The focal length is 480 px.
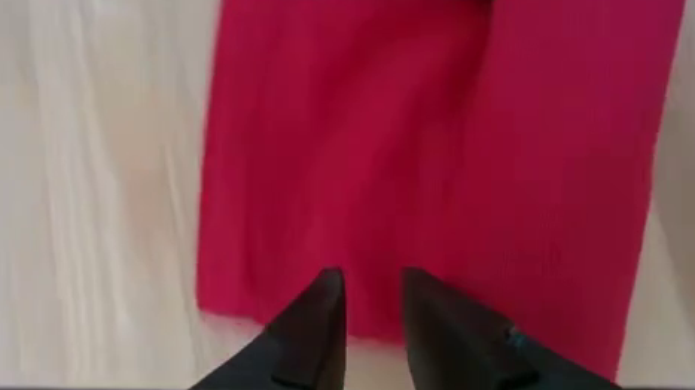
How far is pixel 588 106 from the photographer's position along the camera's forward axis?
0.110 m

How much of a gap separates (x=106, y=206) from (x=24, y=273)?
1.61 inches

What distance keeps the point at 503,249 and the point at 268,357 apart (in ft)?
0.216

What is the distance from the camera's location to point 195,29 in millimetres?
184

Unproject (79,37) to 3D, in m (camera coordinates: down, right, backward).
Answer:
(-0.063, -0.108, -0.191)

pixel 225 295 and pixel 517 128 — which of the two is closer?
pixel 517 128

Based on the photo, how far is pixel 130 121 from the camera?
0.180 m

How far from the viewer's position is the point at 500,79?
4.54 inches

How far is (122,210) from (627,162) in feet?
0.522

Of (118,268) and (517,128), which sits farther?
(118,268)

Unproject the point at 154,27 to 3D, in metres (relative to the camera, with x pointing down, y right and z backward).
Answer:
(-0.065, -0.075, -0.187)

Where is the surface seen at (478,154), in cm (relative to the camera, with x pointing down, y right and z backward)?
(-1.0, 3.1, -11.5)

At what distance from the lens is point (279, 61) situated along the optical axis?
148 millimetres

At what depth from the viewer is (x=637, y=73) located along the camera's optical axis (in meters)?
0.109

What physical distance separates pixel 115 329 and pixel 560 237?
147mm

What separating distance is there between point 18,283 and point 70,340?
0.031 m

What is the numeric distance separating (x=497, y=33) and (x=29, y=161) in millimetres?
175

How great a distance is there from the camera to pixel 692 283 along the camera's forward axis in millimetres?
143

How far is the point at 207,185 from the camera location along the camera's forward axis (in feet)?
0.500

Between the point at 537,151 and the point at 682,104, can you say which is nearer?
the point at 537,151

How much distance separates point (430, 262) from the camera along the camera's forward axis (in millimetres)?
117
